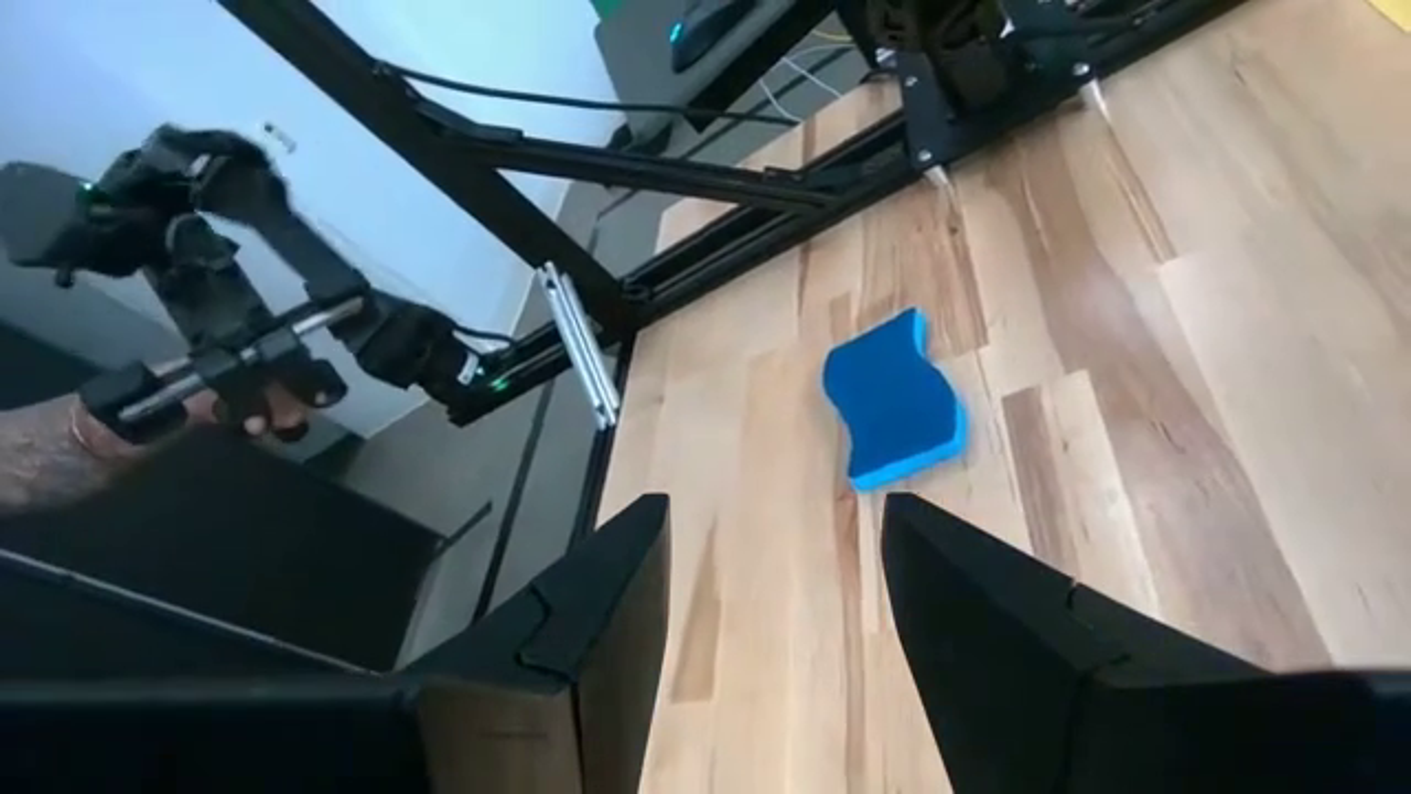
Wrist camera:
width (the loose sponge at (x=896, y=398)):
65 mm
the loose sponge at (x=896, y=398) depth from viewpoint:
411 mm
